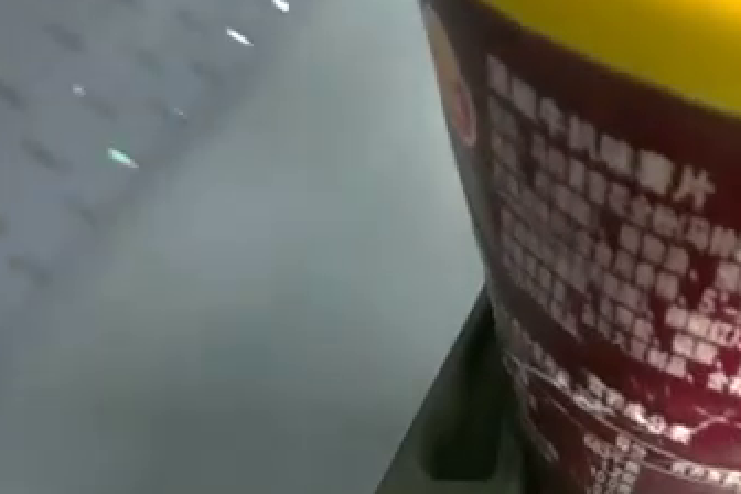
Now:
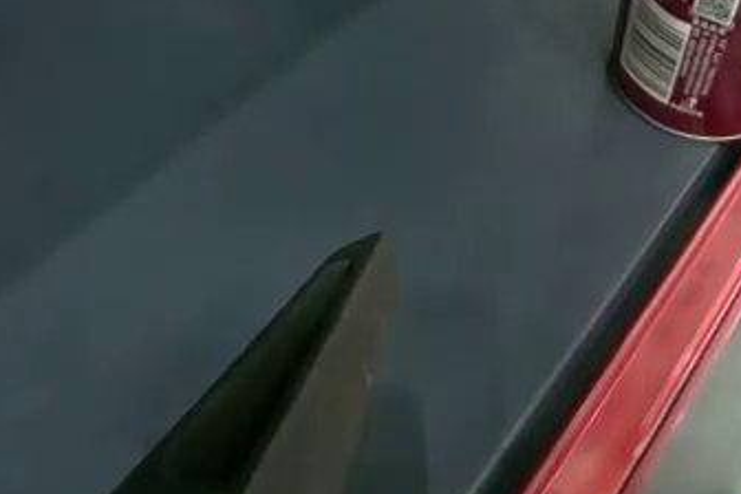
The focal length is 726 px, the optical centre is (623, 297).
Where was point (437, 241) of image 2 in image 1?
out of view
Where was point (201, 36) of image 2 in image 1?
out of view
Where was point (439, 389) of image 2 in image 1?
out of view
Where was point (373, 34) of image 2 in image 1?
out of view
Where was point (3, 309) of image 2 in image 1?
out of view
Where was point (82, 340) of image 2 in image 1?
out of view
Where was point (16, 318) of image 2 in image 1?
out of view
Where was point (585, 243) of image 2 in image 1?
out of view
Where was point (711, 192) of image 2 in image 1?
out of view
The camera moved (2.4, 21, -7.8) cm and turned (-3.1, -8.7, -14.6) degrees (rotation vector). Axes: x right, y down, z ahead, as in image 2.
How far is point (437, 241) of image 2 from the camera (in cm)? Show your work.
Match in image 1: out of view, so can't triangulate
Depth by eye ≈ 21.6 cm
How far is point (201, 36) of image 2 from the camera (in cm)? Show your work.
Match in image 1: out of view, so can't triangulate
Depth by eye ≈ 24.3 cm
